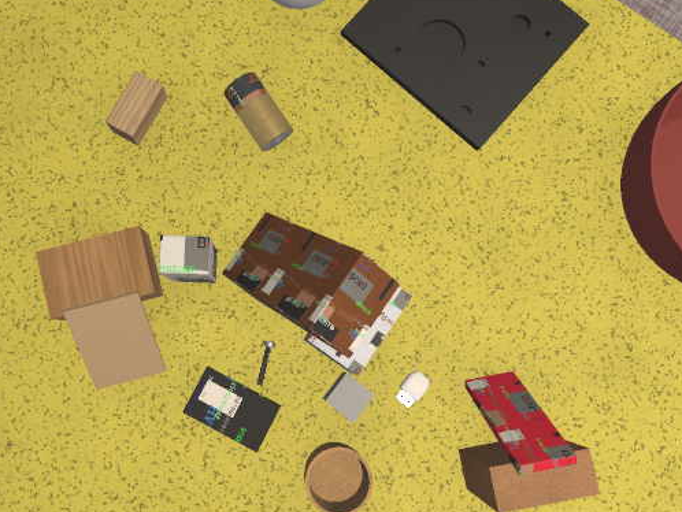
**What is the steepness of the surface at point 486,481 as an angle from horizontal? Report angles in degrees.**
89

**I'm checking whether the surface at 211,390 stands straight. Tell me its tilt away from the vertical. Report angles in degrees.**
90

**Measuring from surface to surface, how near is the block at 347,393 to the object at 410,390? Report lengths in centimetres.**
2.1

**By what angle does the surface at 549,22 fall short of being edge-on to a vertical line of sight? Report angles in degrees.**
90

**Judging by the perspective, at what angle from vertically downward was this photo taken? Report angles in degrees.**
9

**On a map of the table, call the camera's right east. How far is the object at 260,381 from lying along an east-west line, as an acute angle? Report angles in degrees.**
77

